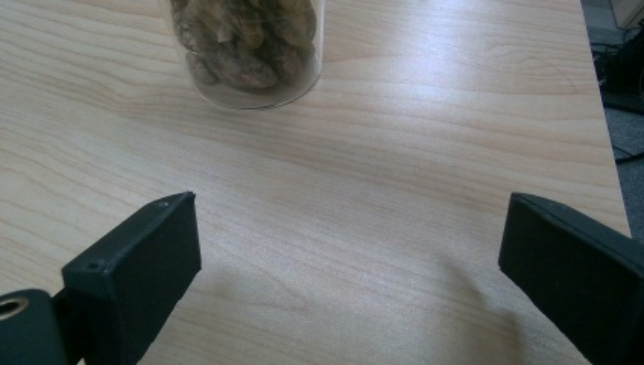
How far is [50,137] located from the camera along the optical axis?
0.134 metres

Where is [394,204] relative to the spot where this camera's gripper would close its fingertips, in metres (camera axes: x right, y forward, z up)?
(0.018, 0.009, -0.002)

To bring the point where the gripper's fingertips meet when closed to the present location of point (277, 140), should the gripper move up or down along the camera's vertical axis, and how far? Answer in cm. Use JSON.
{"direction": "up", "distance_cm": 2.4}

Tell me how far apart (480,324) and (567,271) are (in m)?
0.039

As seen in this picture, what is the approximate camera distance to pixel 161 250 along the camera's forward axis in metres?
0.067

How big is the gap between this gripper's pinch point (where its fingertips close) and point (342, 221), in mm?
9

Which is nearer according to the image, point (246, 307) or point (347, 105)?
point (246, 307)

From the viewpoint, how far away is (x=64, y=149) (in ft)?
0.429

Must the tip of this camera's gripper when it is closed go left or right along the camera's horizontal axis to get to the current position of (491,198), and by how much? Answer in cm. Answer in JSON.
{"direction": "right", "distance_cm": 5.5}

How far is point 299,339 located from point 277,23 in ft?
0.347

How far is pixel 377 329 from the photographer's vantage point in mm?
98

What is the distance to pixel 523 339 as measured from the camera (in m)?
0.097

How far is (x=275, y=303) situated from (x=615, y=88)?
1356mm

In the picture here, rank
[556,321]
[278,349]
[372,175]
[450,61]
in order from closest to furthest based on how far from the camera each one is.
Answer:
1. [556,321]
2. [278,349]
3. [372,175]
4. [450,61]

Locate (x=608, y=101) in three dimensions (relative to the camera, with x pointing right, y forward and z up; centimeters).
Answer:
(87.3, 99.7, 24.6)

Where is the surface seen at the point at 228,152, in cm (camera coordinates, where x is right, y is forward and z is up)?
(-3.7, 13.2, 1.2)

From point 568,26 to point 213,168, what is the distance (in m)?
0.210

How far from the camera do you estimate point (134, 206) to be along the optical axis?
11.8 centimetres

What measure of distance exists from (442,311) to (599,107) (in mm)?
130

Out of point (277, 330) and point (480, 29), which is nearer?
point (277, 330)

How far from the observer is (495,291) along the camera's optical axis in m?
0.105

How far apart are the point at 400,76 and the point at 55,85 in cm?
16.1

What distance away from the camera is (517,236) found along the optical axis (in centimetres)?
8.2

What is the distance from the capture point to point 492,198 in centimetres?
12.4

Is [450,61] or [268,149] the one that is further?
[450,61]

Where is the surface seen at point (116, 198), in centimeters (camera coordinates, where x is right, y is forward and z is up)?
(-7.5, 11.9, -0.6)

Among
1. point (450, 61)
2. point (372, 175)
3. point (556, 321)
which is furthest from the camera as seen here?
point (450, 61)
